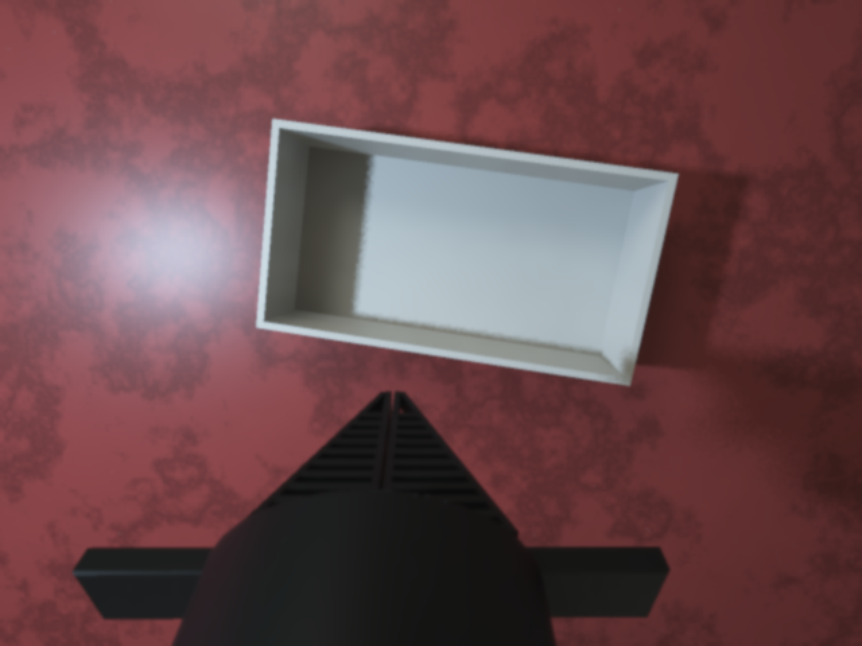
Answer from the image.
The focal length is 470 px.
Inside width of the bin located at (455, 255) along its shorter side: 9 centimetres
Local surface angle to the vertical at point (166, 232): 90 deg
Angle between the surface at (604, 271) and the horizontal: 0 deg
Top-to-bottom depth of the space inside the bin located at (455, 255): 4 centimetres
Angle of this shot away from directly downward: 11 deg
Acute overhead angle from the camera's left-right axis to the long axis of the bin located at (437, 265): 8 deg
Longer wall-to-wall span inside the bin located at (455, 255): 18 centimetres
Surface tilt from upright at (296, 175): 0 deg
